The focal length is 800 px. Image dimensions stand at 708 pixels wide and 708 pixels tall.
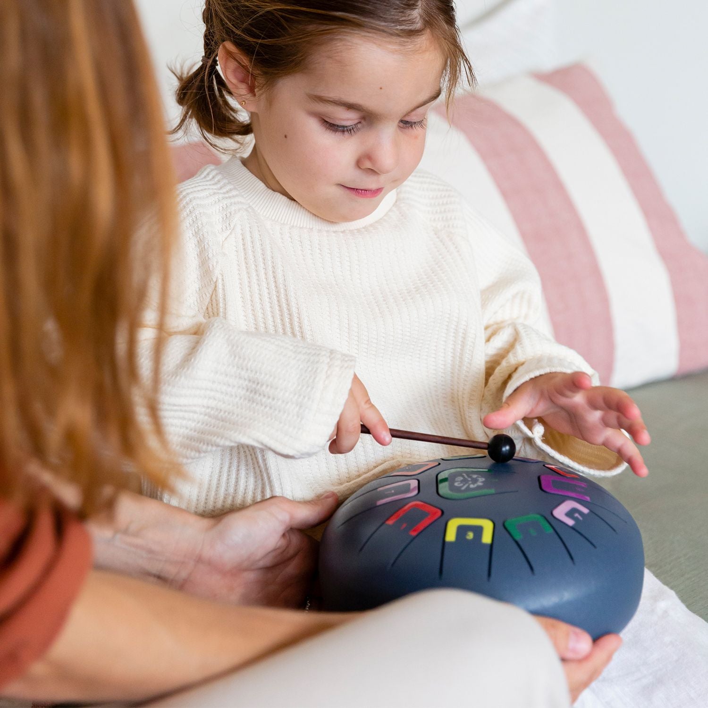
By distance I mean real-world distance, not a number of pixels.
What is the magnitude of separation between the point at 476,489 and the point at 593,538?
113mm

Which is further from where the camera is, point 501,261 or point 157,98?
point 501,261

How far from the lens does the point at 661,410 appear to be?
131cm

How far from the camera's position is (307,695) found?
0.49 metres

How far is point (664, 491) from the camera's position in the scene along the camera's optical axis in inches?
42.5

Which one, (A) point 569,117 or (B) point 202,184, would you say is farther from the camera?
(A) point 569,117

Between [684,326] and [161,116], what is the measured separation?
3.75 feet

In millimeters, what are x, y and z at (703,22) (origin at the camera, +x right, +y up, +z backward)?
(794, 752, -1815)

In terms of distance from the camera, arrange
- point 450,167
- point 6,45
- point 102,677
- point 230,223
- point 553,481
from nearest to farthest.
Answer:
point 6,45
point 102,677
point 553,481
point 230,223
point 450,167

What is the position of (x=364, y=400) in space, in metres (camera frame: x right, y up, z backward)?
(0.01, -0.05, -0.81)

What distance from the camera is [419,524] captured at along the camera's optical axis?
697 millimetres

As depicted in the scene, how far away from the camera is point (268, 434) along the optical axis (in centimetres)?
77

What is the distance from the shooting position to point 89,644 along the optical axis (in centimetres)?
49

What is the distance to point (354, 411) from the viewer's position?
789 millimetres

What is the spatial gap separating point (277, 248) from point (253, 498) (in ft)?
0.95

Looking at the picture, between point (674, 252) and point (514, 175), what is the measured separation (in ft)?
1.09

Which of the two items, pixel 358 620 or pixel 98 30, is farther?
pixel 358 620

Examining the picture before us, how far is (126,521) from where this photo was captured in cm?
81

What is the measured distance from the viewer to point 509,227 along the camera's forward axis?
1.31 meters

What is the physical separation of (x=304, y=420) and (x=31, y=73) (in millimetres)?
414

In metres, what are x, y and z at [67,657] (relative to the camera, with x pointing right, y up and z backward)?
(-0.18, -0.19, -0.49)

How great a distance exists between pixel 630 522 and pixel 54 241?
55 centimetres

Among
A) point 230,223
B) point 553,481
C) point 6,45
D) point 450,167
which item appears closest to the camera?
point 6,45
